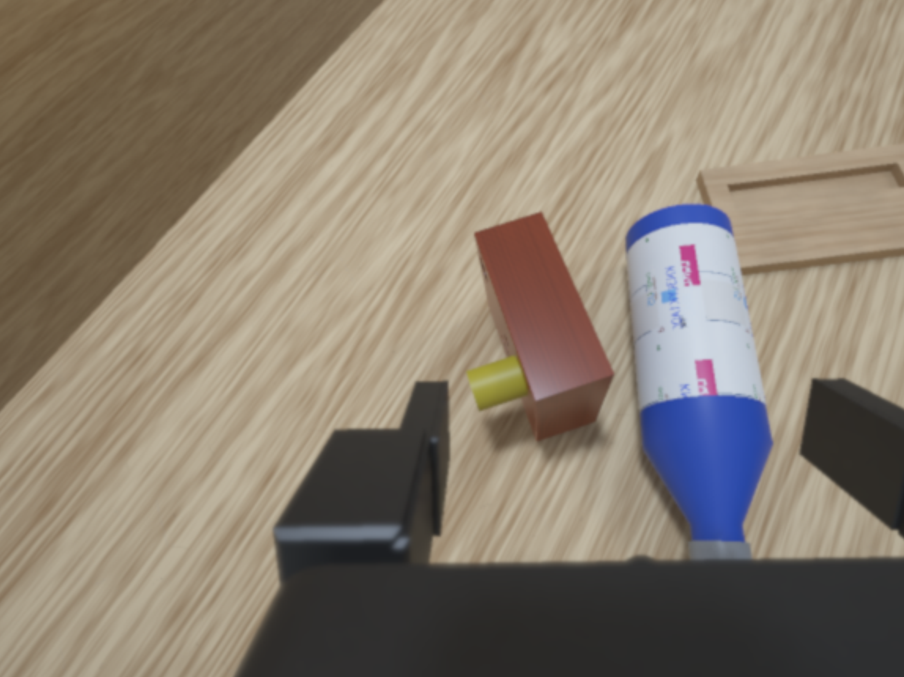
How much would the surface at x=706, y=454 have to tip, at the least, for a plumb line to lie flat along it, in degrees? 58
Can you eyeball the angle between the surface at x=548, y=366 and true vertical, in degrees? 90
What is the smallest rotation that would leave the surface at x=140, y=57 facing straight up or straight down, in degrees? 90
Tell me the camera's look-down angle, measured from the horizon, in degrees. 65
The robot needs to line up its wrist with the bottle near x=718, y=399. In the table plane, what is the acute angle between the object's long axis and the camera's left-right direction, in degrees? 86
